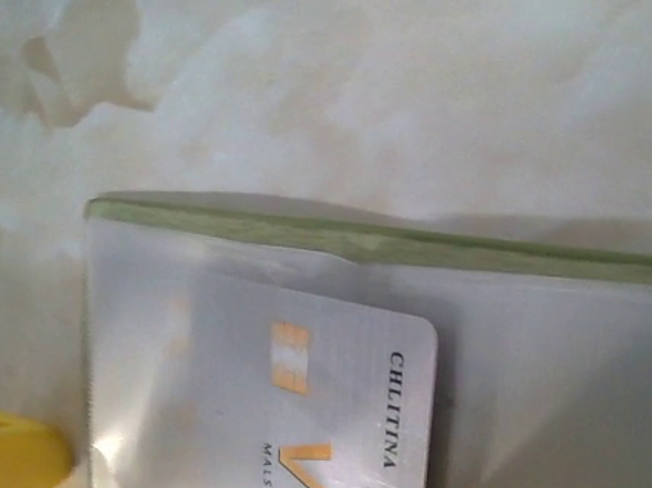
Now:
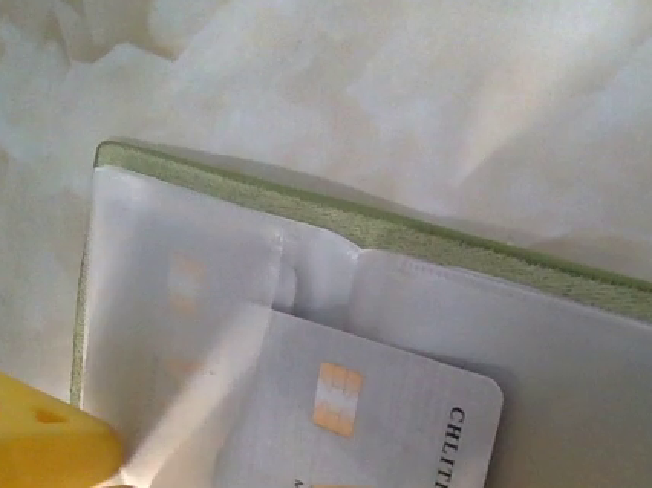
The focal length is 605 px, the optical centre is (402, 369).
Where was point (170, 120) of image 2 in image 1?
[155, 169]
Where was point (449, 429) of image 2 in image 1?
moved
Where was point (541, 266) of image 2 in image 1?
[544, 259]
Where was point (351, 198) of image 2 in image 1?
[343, 219]
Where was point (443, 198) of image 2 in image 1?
[435, 205]
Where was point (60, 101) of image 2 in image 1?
[45, 168]
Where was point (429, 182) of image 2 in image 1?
[419, 192]
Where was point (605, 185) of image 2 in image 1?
[597, 168]
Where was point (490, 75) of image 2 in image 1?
[467, 78]
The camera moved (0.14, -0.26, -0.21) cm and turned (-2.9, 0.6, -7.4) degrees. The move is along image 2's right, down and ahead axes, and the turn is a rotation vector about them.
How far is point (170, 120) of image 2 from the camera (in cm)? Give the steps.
Same point in image 1: (155, 169)
Lens distortion: small
With the camera's turn undone = (155, 169) rotated by (2.9, -0.6, 7.4) degrees = (173, 102)
Disparity in y = 102 - 120 = -18 px
Pixels from centre = 102 - 369 = -267 px
Depth = (focal length * move down - pixels from centre * move ahead) / disparity = (605 * (-0.26) - (-267) * (-0.21)) / (-18) = (-157.3 - 56.07) / (-18) = -213.37 / (-18) = 11.9 cm
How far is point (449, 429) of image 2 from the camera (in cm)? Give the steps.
Same point in image 1: it moved, so can't triangulate
Depth by eye ~ 9.6 cm
